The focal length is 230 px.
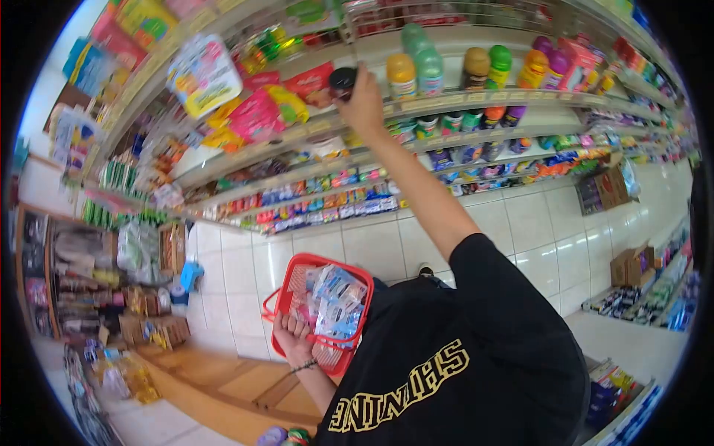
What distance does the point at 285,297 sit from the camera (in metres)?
0.742

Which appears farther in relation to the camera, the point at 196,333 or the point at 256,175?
the point at 196,333

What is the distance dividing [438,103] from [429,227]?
12.78 inches

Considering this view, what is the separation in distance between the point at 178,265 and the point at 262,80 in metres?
2.642

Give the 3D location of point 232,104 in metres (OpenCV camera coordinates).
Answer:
(-0.348, -0.311, 0.492)

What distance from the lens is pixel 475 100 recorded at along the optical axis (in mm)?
462

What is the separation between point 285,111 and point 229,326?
223.5cm

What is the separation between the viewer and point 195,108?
0.212 meters

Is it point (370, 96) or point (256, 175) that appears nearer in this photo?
point (370, 96)

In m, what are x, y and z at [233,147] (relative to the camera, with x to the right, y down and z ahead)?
(-0.366, -0.205, 0.564)

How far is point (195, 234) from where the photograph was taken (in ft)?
7.275

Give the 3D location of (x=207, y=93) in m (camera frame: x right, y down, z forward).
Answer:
(-0.187, -0.155, 0.202)

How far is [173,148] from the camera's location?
2.092 ft

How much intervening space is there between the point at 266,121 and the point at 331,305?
1.898ft

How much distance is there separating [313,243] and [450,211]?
151.1 centimetres

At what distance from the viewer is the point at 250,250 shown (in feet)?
6.363

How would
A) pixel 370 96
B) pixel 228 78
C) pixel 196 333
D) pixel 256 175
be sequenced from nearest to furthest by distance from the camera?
pixel 228 78
pixel 370 96
pixel 256 175
pixel 196 333

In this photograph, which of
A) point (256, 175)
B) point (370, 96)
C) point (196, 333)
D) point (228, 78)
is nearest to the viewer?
point (228, 78)

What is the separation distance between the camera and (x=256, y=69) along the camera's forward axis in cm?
84.4

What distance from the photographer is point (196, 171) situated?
0.705 meters

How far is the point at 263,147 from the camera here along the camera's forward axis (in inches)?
22.38

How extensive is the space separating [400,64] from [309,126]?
26.6 cm

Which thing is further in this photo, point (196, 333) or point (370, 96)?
point (196, 333)
